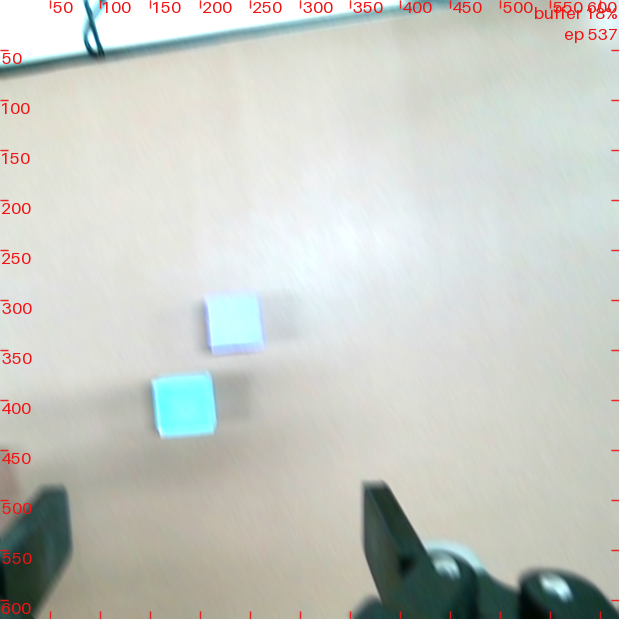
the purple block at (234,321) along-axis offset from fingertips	0.403 m
